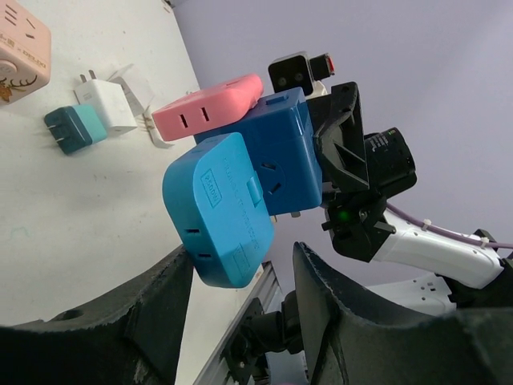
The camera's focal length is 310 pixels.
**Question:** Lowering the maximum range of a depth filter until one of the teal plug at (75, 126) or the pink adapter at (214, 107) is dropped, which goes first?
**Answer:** the teal plug

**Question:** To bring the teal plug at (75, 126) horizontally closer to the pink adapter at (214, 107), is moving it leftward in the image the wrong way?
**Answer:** yes

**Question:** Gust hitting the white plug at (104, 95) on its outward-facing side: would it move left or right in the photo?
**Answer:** right

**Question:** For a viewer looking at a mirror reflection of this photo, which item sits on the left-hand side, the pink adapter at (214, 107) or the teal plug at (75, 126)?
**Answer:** the pink adapter

